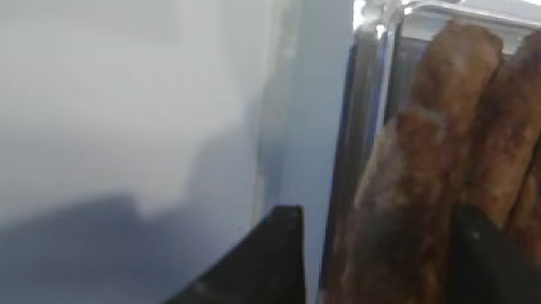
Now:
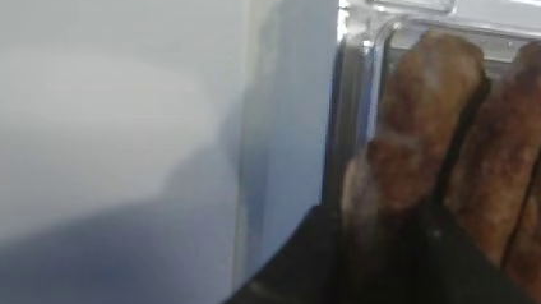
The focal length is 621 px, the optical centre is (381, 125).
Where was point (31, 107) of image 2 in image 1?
[70, 81]
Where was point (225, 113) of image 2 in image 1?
[247, 92]
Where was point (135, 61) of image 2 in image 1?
[166, 41]
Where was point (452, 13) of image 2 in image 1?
[461, 1]
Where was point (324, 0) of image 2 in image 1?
out of view
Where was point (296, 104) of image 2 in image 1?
[314, 85]
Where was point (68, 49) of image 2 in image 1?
[105, 27]
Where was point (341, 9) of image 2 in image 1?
out of view
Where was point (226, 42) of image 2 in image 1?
[250, 26]
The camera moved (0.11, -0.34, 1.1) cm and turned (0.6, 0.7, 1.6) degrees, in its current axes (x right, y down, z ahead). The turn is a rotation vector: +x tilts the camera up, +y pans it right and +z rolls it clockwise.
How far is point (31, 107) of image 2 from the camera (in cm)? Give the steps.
In image 1: (70, 81)
Lens distortion: small
With the camera's turn undone = (70, 81) rotated by (-0.6, -0.7, -1.6) degrees = (60, 96)
Disparity in x = 60 - 31 = 29 px
Pixels from centre = 60 - 381 = -321 px
Depth = (focal length * move right - pixels from centre * move ahead) / disparity = (621 * 0.11 - (-321) * 1.1) / 29 = (68.31 - (-353.1)) / 29 = 421.41 / 29 = 14.5 cm
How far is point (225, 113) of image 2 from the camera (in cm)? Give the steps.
In image 1: (247, 92)
Lens distortion: small
With the camera's turn undone = (247, 92) rotated by (-0.6, -0.7, -1.6) degrees = (238, 102)
Disparity in x = 238 - 225 = 13 px
Pixels from centre = 238 - 381 = -143 px
Depth = (focal length * move right - pixels from centre * move ahead) / disparity = (621 * 0.11 - (-143) * 1.1) / 13 = (68.31 - (-157.3)) / 13 = 225.61 / 13 = 17.4 cm
